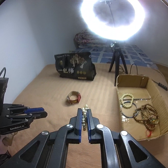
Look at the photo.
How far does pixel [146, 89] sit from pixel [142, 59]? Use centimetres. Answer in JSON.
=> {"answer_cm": 51}
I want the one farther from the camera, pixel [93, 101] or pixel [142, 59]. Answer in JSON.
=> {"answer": "pixel [142, 59]"}
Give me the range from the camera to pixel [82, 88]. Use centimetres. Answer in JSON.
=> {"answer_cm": 38}
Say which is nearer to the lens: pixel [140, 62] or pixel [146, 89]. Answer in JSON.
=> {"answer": "pixel [146, 89]"}
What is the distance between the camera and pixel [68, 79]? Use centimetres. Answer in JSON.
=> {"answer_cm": 46}
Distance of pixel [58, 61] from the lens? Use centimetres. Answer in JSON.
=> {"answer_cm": 45}
